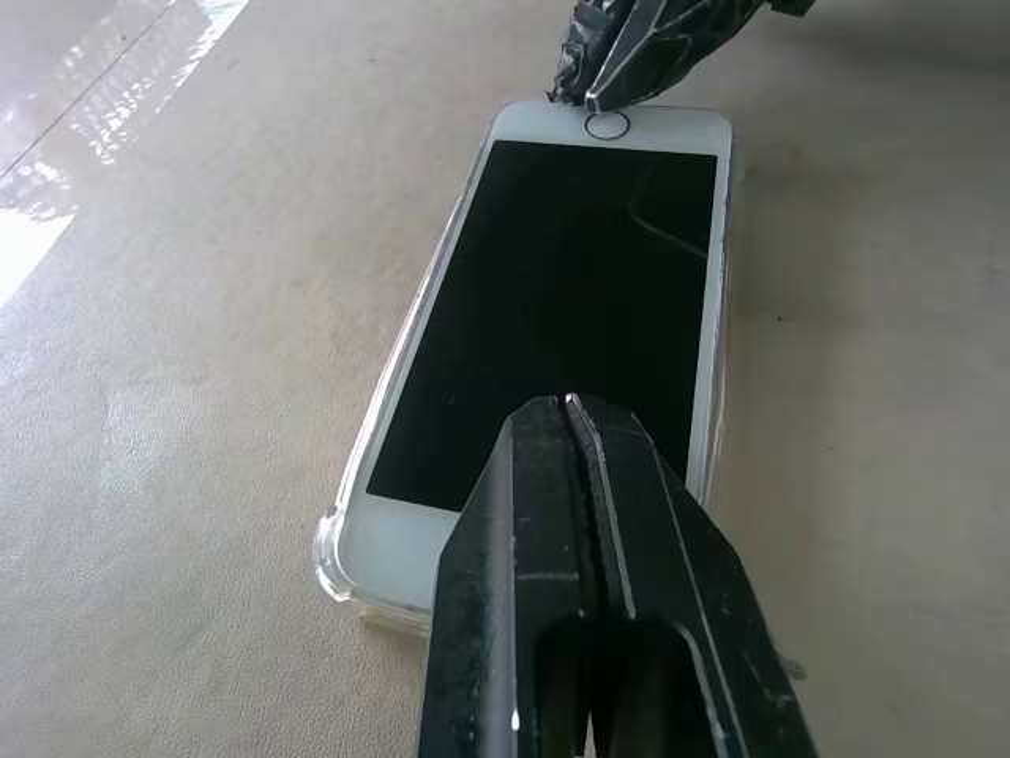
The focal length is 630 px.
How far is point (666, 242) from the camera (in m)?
0.124
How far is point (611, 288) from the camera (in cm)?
12.2
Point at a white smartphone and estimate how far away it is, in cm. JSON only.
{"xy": [602, 299], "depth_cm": 12.1}
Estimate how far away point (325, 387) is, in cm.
12.7
